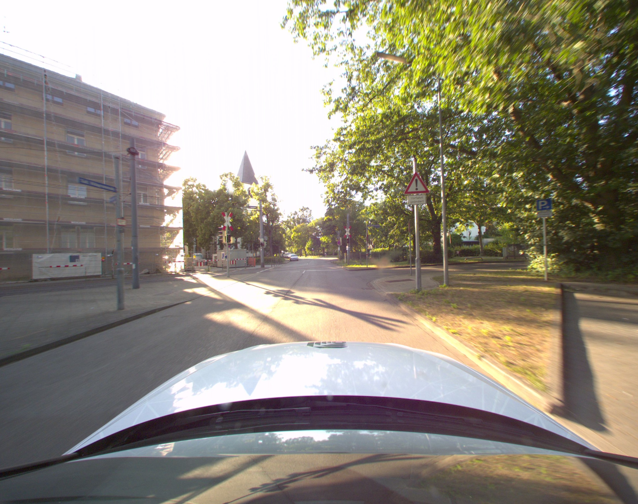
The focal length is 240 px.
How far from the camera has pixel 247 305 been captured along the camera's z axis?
7511 mm

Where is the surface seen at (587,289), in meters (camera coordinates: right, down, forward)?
(8.06, 1.17, 7.28)

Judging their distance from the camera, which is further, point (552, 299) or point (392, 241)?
point (392, 241)

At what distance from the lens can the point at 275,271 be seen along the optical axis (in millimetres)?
20988

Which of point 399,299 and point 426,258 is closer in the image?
point 399,299

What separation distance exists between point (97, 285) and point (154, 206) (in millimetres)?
10619

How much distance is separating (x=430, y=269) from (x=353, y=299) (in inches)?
423

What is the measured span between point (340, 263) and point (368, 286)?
17812 mm

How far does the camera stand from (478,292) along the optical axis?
737 cm

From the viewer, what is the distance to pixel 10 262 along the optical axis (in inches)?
666

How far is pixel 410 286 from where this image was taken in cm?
959

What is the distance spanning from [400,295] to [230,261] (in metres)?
20.4

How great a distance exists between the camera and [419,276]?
12.2 meters

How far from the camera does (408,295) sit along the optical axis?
7.61 metres

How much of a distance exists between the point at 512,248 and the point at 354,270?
16.0m

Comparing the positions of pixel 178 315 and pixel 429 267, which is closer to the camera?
pixel 178 315

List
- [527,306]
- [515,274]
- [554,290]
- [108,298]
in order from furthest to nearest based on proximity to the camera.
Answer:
[515,274]
[108,298]
[554,290]
[527,306]

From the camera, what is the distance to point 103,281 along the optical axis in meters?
15.9

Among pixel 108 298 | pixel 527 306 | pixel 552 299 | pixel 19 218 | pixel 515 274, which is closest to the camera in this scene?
pixel 527 306

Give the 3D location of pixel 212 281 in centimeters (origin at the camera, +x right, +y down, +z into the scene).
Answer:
(-682, 187, 1465)

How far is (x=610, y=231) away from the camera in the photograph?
8.08 metres

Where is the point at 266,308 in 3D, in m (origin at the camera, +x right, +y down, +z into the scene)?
(-1.67, 1.66, 6.94)

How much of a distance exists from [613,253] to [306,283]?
11.6 meters
